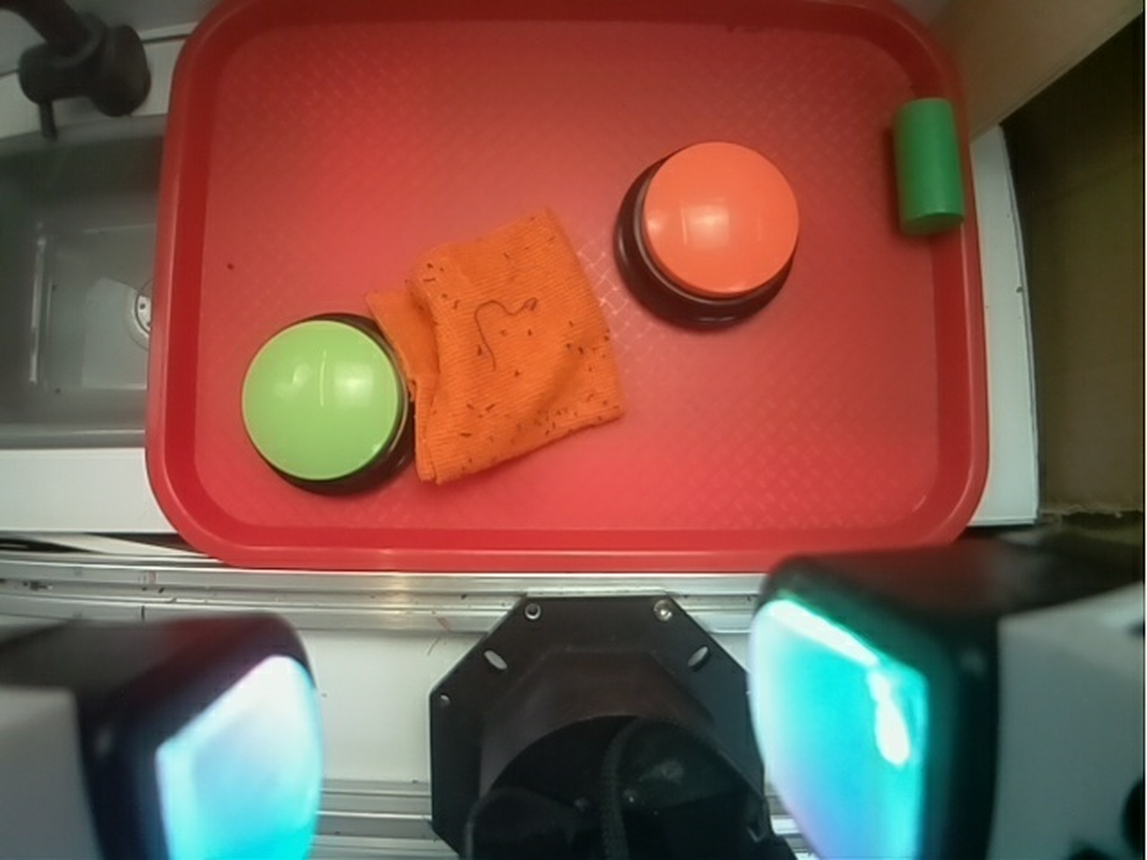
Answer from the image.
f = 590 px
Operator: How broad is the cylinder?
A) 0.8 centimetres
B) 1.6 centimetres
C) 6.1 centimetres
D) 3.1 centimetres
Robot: D
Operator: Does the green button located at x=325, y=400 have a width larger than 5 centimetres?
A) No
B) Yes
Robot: B
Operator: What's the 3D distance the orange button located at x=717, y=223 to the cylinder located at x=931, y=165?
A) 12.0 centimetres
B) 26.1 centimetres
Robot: A
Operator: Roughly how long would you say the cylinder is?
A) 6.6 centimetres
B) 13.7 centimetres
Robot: A
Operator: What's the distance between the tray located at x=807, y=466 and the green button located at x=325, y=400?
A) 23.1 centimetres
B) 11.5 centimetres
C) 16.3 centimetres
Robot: A
